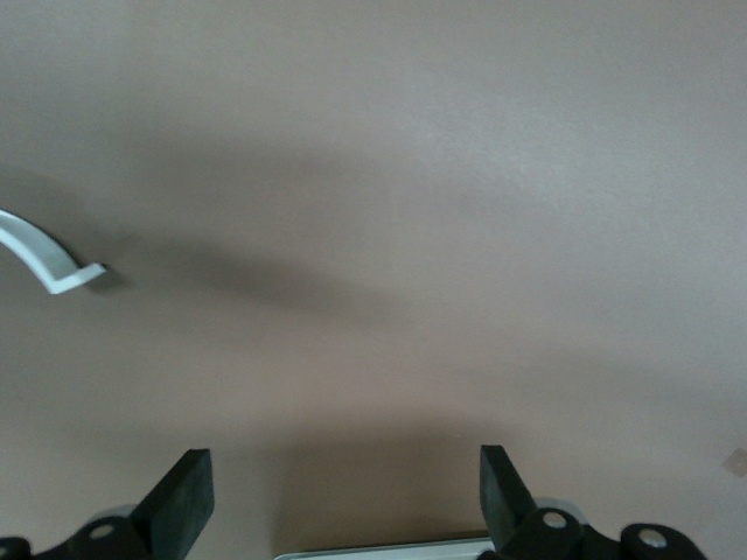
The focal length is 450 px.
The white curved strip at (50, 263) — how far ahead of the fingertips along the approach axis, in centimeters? 14.3 cm from the fingertips.
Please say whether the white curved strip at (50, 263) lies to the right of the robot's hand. no
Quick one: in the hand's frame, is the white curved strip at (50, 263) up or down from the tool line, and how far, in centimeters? You'd move 6.5 cm up.
